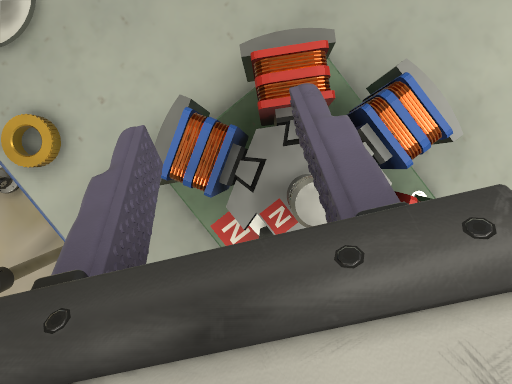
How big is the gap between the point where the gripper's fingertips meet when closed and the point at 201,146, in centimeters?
6.1

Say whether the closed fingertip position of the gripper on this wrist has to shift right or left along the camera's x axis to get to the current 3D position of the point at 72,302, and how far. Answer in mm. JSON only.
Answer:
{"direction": "left", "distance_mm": 19}

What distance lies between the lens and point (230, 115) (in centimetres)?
31.4

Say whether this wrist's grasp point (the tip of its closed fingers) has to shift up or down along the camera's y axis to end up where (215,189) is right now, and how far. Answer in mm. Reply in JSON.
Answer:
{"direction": "down", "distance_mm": 24}

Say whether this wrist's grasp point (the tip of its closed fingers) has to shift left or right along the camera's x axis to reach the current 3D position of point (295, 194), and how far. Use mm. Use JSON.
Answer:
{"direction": "right", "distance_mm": 32}

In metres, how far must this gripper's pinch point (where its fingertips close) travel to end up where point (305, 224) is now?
0.060

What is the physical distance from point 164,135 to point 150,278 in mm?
163

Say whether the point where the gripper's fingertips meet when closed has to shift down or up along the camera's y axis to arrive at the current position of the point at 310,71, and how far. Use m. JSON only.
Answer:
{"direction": "up", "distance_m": 0.039}

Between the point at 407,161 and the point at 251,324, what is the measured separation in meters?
0.174

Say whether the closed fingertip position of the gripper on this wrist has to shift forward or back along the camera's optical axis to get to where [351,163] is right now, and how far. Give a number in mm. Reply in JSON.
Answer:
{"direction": "back", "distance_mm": 52}

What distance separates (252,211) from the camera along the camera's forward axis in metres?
0.219

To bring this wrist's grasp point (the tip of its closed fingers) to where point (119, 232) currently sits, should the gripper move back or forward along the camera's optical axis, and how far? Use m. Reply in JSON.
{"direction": "back", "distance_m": 0.047}

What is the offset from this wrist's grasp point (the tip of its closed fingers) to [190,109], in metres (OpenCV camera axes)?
(-0.023, -0.020, 0.058)

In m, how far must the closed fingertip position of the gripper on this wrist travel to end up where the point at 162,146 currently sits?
0.081

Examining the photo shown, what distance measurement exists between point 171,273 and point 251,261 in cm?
1.5

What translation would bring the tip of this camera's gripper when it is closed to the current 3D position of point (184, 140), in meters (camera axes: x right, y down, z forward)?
(-0.027, -0.003, 0.060)

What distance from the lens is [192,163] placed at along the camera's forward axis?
8.23 inches

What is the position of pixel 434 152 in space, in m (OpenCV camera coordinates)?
(0.153, -0.034, 0.321)

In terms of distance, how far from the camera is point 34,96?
0.328 m

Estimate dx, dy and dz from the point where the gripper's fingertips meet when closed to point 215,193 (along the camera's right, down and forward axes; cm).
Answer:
(-1.1, 2.7, 7.6)
